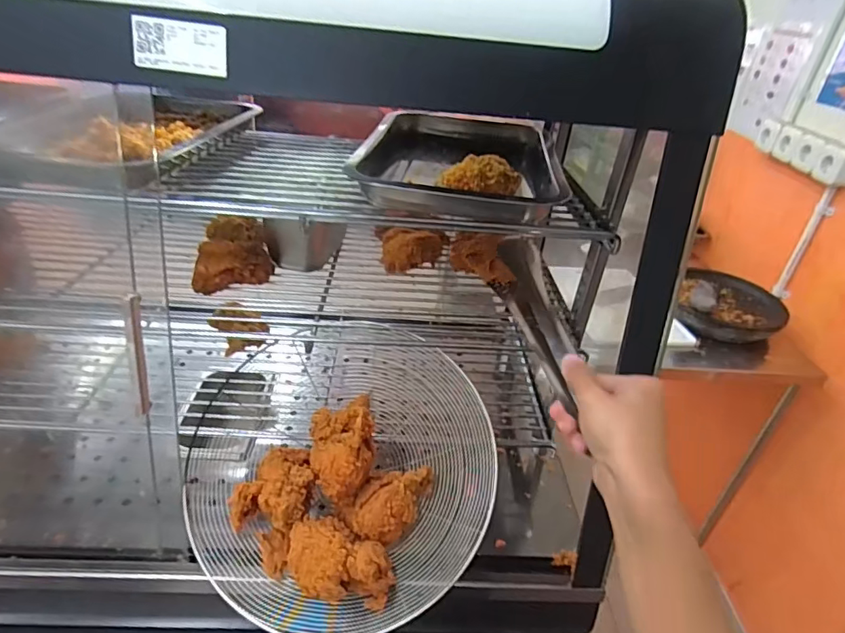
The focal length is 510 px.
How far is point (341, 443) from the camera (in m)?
0.450
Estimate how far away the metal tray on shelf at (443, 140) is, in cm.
57.1
